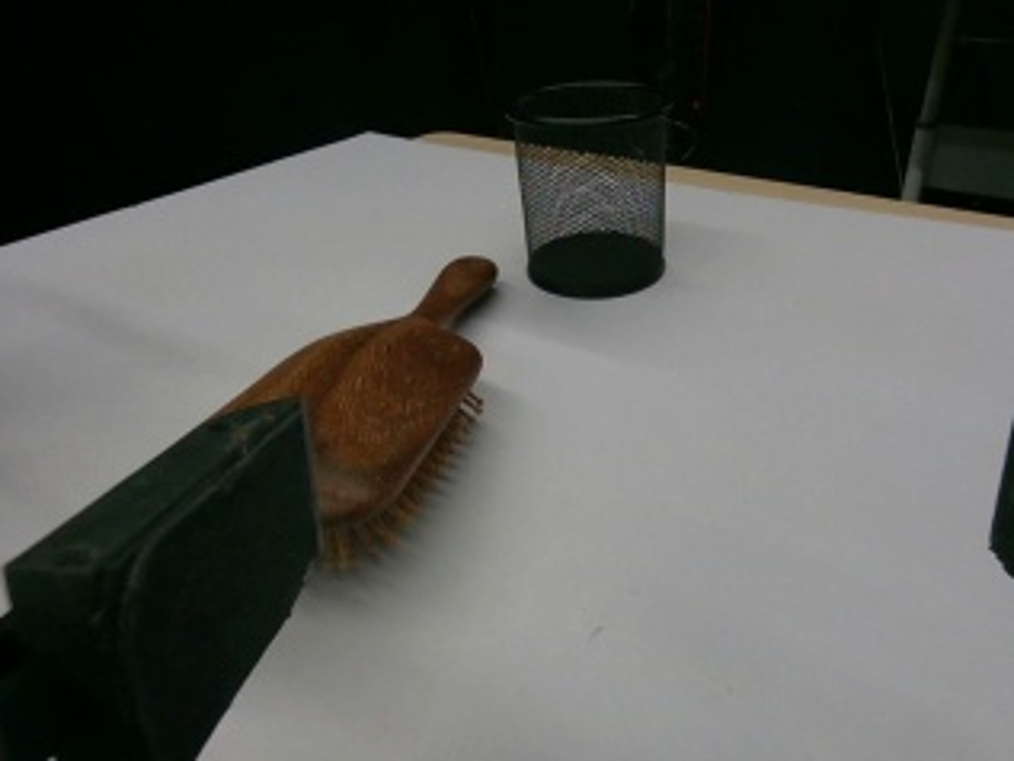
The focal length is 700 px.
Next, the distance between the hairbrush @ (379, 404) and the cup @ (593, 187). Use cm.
17.7 centimetres

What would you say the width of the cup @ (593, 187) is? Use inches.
3.1 inches

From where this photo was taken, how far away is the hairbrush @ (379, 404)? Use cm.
23.1 centimetres

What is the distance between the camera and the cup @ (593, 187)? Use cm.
35.4 centimetres

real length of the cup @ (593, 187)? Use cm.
12.6 centimetres

